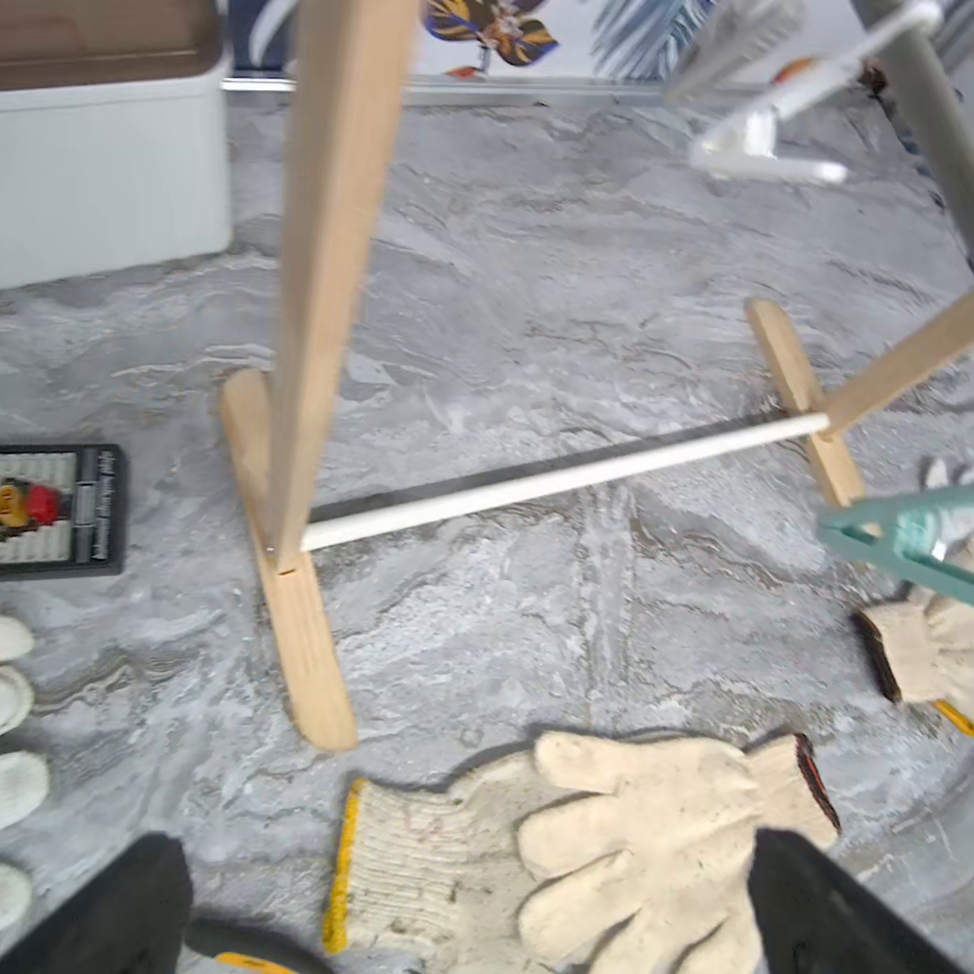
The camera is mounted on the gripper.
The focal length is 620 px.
**Question:** right shift needed to reach the clipped glove at (649, 846)? True or false?
**Answer:** true

**Question:** How far forward, along the gripper's axis, is the clipped glove at (649, 846) from the tips of the jaws, in millimeters? Leave out the unit.
**Answer:** 177

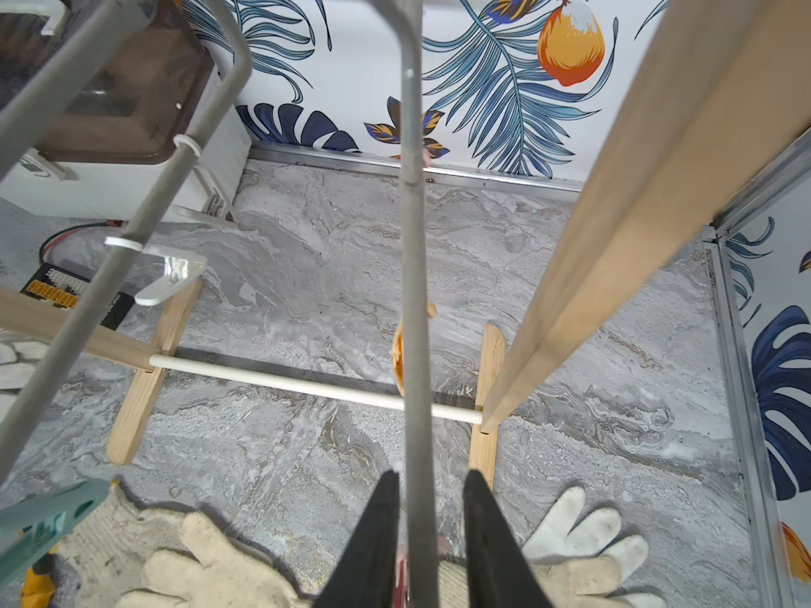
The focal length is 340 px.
**Question:** right shift needed to reach the cream glove at (224, 579)? True or false?
**Answer:** false

**Question:** How far forward, along the gripper's axis, is the cream glove at (224, 579) from the tips of the jaws, in millimeters? Leave out the unit.
**Answer:** 127

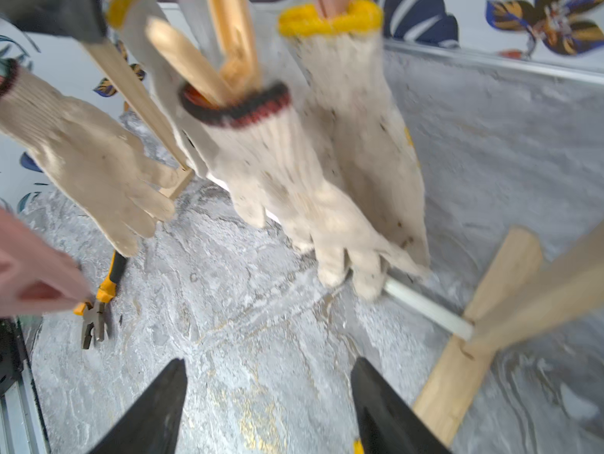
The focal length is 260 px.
**Question:** right shift needed to reach the glove at (92, 158)? True or false?
**Answer:** false

**Question:** How far forward, along the gripper's axis, is the glove at (92, 158) from the tips of the jaws, in millimeters? Leave out the unit.
**Answer:** 224

